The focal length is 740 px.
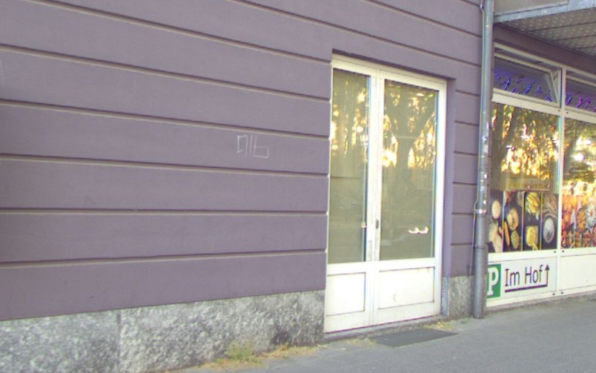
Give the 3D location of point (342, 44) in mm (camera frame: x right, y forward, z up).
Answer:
(382, 6465, 1191)

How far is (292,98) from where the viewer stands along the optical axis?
19.7 feet

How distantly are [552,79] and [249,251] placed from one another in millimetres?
5886

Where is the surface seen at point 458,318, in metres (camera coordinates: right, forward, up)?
(1.67, 7.73, -1.33)

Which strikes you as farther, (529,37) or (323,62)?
(529,37)

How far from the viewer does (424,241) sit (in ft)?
25.1

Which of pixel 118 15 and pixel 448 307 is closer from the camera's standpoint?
pixel 118 15

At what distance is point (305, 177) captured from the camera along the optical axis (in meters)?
6.15

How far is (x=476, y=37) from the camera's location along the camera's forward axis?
8.02 metres

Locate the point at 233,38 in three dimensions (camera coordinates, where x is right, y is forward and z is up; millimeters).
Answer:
(-488, 5546, 1067)

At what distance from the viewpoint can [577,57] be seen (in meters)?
9.75

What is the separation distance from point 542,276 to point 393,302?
3041mm

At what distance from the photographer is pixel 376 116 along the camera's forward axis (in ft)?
22.9

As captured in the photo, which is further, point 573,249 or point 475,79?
point 573,249

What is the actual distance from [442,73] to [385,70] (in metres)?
0.94

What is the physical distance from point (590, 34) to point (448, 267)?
11.3ft

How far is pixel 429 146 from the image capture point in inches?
304

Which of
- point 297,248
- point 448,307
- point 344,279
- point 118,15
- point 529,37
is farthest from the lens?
point 529,37

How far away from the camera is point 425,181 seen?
301 inches

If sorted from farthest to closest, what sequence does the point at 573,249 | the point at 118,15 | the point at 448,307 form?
the point at 573,249 → the point at 448,307 → the point at 118,15

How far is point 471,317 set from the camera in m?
7.78

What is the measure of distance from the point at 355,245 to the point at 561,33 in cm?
411

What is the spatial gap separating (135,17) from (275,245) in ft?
6.73
